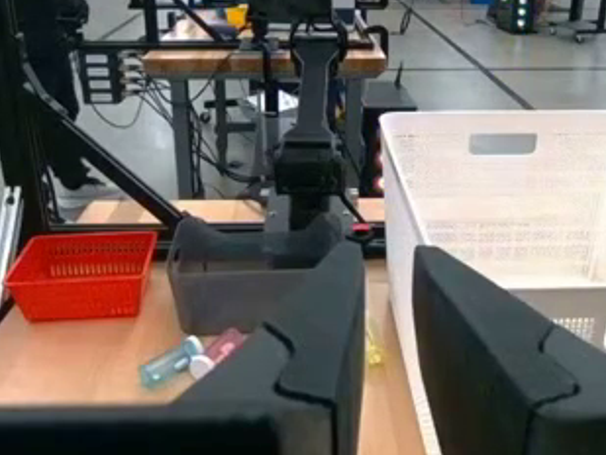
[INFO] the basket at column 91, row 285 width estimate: 6 inches
